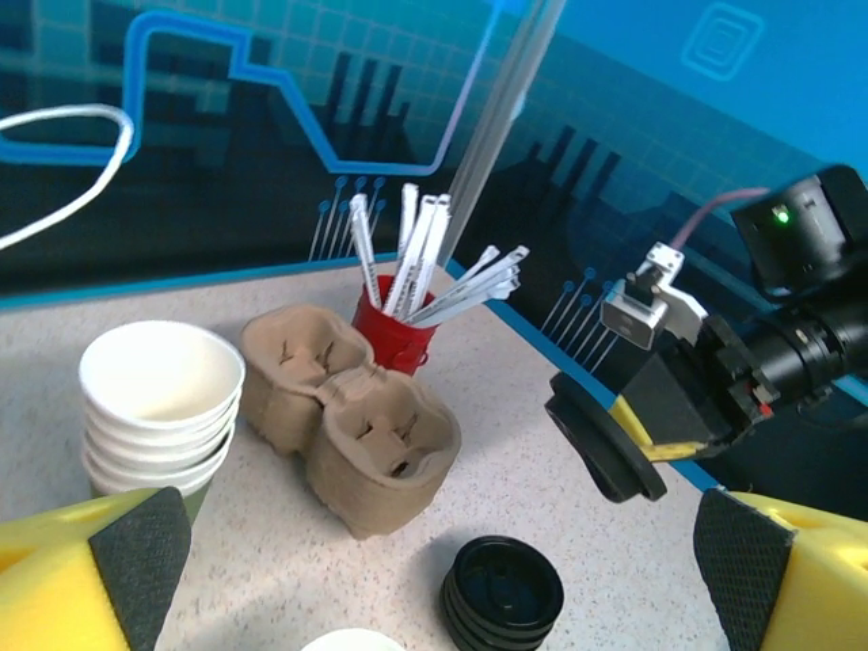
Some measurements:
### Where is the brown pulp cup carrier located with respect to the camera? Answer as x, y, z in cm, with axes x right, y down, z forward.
(-5.0, 10.2, 46.8)

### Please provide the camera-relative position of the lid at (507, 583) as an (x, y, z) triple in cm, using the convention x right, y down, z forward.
(6.1, 21.2, 43.1)

